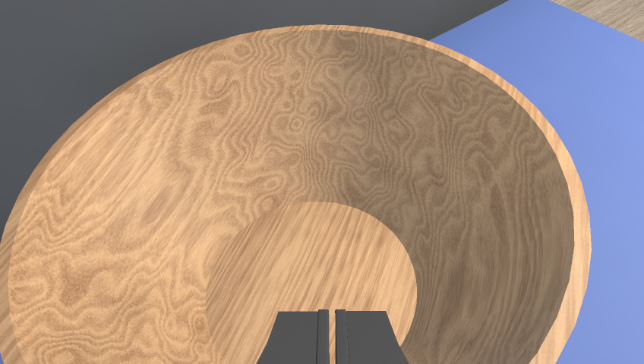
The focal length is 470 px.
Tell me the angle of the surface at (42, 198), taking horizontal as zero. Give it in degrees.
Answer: Roughly 71°
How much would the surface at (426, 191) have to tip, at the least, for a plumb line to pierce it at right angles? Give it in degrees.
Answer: Roughly 59°
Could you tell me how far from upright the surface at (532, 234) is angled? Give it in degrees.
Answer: Roughly 25°
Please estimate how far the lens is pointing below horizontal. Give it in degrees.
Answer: Roughly 49°
